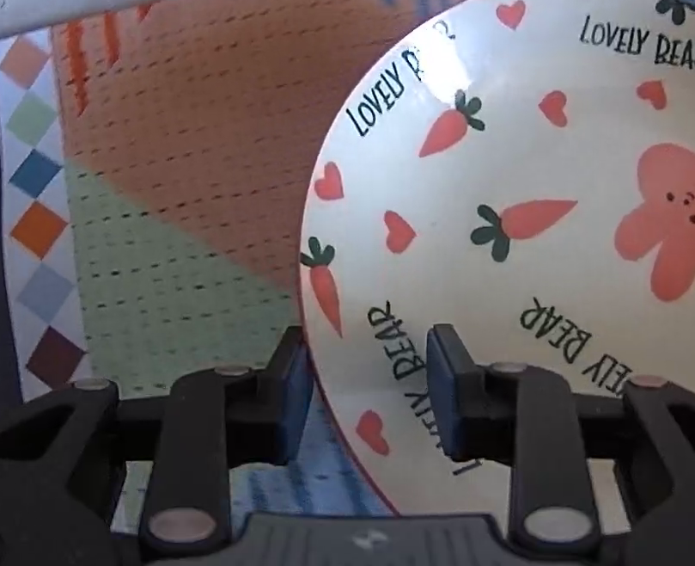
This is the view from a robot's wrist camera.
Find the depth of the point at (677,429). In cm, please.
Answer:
7.9
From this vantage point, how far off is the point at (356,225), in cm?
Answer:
17.0
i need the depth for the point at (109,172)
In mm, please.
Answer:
222
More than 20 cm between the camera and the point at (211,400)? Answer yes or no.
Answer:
no
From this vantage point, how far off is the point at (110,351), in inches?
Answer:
7.9
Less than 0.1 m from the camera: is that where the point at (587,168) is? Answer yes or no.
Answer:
no
